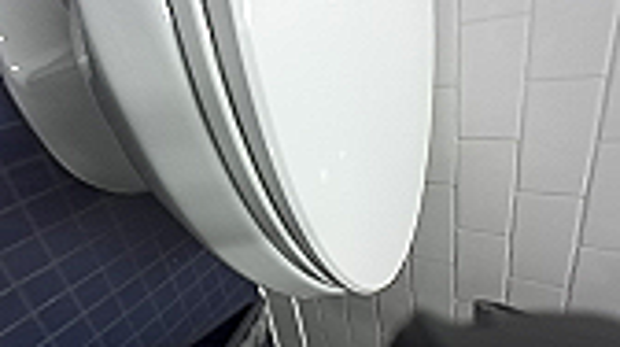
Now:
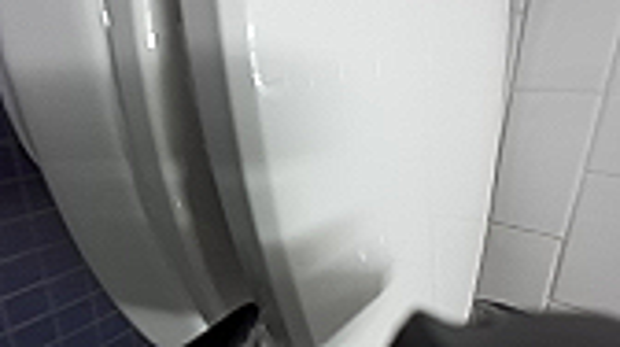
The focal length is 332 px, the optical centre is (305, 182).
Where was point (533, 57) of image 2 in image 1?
out of view
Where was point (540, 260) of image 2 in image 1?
[504, 161]
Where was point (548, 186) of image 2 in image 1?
[500, 100]
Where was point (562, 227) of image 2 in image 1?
[516, 130]
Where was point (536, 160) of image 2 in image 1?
[488, 80]
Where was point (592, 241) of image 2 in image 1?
[540, 137]
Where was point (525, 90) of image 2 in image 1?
[471, 22]
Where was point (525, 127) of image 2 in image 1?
[475, 54]
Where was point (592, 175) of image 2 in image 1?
[532, 83]
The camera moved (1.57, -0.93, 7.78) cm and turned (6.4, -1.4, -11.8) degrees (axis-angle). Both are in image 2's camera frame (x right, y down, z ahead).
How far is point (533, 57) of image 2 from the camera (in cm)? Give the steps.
Same point in image 1: out of view, so can't triangulate
Depth by eye ≈ 36.1 cm
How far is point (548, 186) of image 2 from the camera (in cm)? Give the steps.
Same point in image 1: (500, 100)
Lens distortion: small
Corrected for the turn = (500, 100) rotated by (-6.4, 1.4, 11.8) degrees = (517, 179)
Disparity in x = 517 - 548 = -31 px
Pixels from centre = 517 - 305 = 212 px
Depth = (focal length * move right - pixels from centre * move ahead) / disparity = (332 * 1.57 - 212 * 7.78) / (-31) = (521.24 - 1649.36) / (-31) = -1128.12 / (-31) = 36.4 cm
